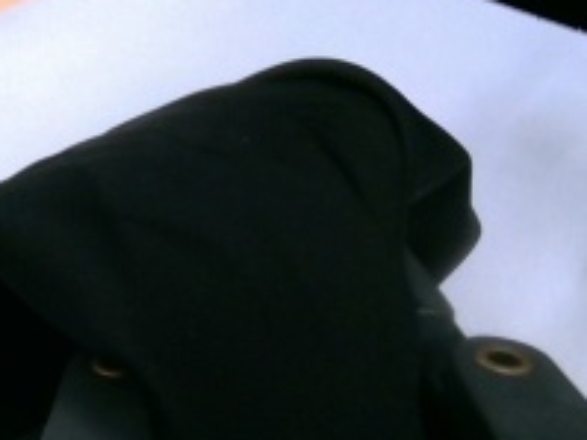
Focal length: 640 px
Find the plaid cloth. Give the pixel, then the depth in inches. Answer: No plaid cloth in view
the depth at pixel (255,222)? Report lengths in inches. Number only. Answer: 3.2
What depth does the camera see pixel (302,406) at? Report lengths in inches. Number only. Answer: 2.7
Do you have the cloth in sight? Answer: Yes
